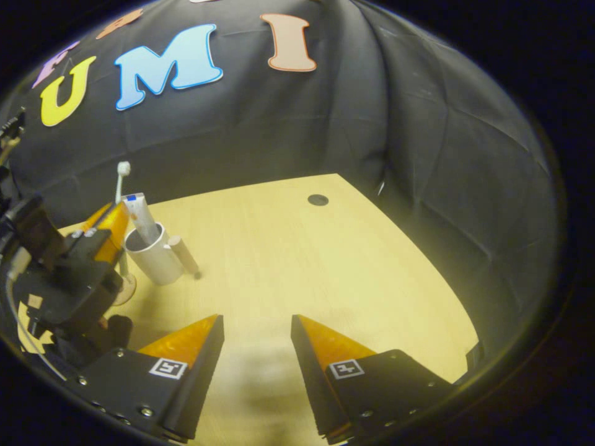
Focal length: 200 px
nearer the camera, the surface at (224, 127) or the surface at (209, 272) = The surface at (209, 272)
nearer the camera, the surface at (382, 285) or the brown handle @ (184, 255) = The brown handle @ (184, 255)
nearer the camera, the white cup @ (153, 260) or the wooden table @ (334, 272) = The white cup
nearer the camera, the round coaster @ (127, 290) or the surface at (387, 126) = The round coaster @ (127, 290)
nearer the camera, the toothpaste @ (141, 217) or the surface at (359, 142) = The toothpaste @ (141, 217)
nearer the camera, the surface at (268, 177) or the surface at (190, 305) = The surface at (190, 305)
true distance the round coaster @ (127, 290) to the white cup @ (153, 260) = 12.2 cm
